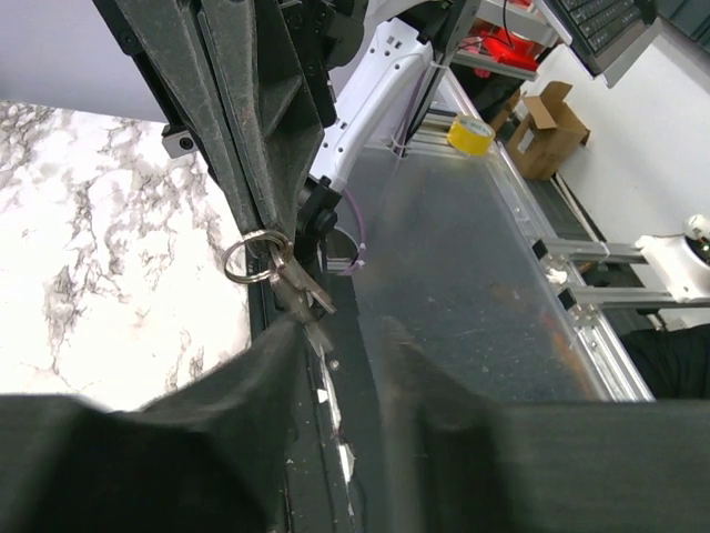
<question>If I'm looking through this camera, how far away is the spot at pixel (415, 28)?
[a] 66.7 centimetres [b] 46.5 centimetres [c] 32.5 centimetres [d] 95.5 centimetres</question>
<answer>[b] 46.5 centimetres</answer>
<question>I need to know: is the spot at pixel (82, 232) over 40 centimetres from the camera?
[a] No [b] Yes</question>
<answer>[b] Yes</answer>
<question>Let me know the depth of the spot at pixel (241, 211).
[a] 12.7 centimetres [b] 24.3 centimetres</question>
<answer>[a] 12.7 centimetres</answer>
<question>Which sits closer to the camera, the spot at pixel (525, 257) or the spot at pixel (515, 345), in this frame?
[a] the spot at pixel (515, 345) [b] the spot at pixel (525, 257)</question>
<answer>[a] the spot at pixel (515, 345)</answer>
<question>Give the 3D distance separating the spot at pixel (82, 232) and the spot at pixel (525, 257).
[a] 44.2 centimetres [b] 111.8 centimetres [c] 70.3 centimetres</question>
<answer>[c] 70.3 centimetres</answer>
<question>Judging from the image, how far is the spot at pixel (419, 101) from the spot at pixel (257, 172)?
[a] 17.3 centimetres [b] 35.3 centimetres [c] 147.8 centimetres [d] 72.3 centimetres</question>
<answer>[d] 72.3 centimetres</answer>
